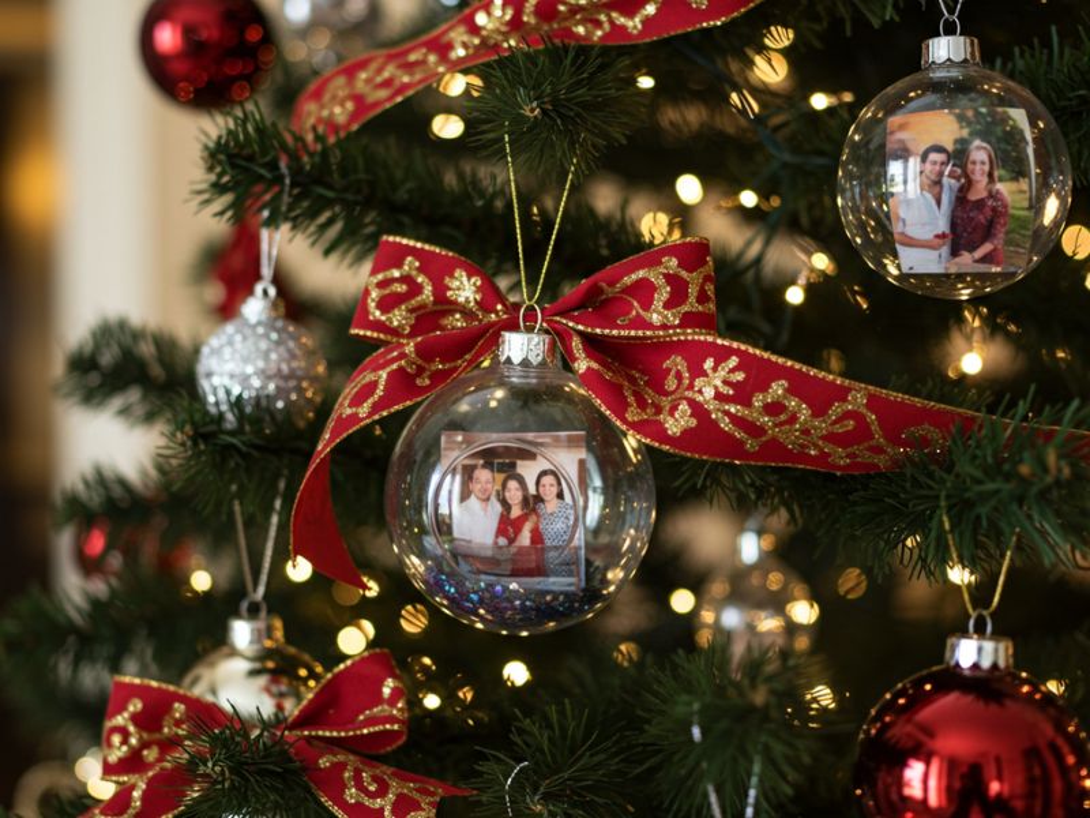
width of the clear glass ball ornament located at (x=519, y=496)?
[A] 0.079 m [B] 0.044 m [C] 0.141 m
[A]
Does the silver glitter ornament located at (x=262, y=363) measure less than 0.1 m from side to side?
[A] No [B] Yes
[B]
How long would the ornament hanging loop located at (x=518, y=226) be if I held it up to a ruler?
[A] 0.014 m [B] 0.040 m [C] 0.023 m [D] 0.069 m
[D]
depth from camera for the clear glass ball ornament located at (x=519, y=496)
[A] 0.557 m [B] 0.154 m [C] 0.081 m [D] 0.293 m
[A]
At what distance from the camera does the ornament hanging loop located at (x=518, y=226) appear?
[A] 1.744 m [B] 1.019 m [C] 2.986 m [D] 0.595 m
[D]
